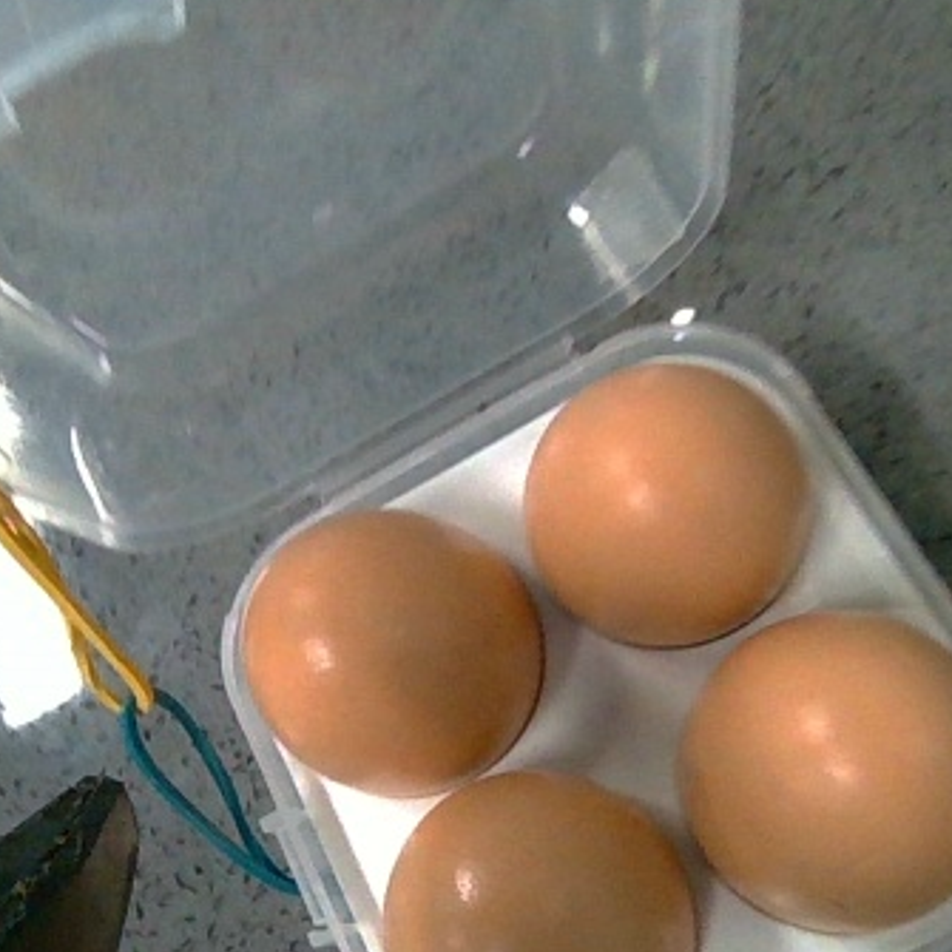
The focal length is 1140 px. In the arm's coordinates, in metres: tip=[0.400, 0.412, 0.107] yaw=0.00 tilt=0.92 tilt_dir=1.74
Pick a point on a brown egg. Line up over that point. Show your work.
Brown egg: pixel (544, 927)
Spot straight below the gripper: (618, 867)
Gap right in the image: about -0.009 m
Gap up in the image: about -0.007 m
Image right, in the arm's axes = (cos(yaw), sin(yaw)) = (cos(0.00), sin(0.00)) = (1.000, 0.000)
Image up, in the arm's axes = (-sin(yaw), cos(yaw)) = (0.000, 1.000)
Move = gap right * image right + gap up * image up = -0.009 * (1.000, 0.000) + (-0.007) * (0.000, 1.000) = (-0.009, -0.007) m
New position = tip + move = (0.400, 0.412) + (-0.009, -0.007) = (0.391, 0.405) m
Length of the move = sqrt((-0.009)^2 + (-0.007)^2) = 0.011 m
Lined up before the move (within 0.02 m)? 0.011 < 0.02, so yes
